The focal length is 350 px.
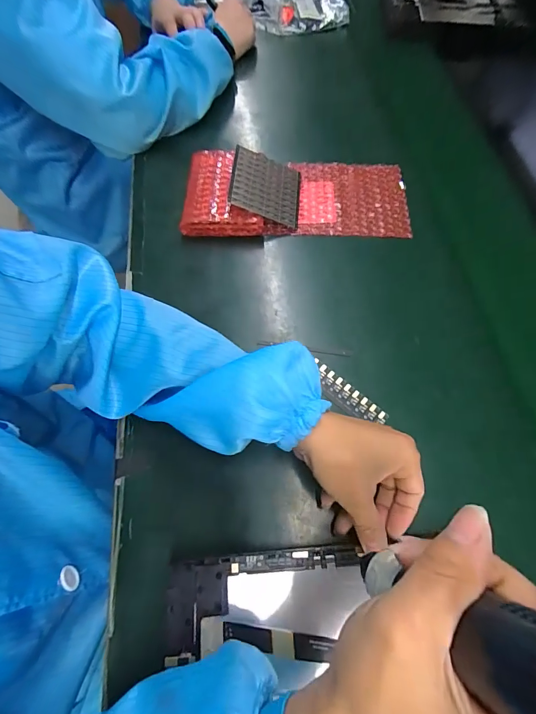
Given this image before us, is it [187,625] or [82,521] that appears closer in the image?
[187,625]

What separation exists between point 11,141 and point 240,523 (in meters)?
0.704

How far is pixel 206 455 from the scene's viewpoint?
0.334 m

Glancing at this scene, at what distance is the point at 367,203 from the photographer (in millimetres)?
437

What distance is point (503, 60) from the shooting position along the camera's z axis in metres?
0.671

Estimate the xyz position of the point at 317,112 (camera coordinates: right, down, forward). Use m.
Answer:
(0.099, -0.490, 0.702)

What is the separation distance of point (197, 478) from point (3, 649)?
0.164m

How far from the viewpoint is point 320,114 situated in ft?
2.301

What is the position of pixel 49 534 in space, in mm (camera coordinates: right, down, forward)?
(-183, 149, 293)

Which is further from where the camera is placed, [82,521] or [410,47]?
[410,47]

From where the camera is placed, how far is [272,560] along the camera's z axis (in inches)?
10.39

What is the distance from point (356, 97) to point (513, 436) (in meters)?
0.664

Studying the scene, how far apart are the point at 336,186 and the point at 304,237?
9.2 centimetres

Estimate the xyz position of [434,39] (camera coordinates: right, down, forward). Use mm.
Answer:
(303, -580, 638)

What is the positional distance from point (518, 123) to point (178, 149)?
749 millimetres

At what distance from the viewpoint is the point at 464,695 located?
0.397 feet

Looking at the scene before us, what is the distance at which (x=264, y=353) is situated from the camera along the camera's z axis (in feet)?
0.852

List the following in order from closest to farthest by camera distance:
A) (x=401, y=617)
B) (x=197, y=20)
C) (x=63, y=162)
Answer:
1. (x=401, y=617)
2. (x=197, y=20)
3. (x=63, y=162)

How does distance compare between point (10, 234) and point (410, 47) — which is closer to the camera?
point (10, 234)

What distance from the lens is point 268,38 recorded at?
2.012ft

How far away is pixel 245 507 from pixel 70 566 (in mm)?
155

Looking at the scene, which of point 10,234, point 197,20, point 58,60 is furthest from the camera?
point 197,20

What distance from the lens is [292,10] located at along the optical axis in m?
0.608
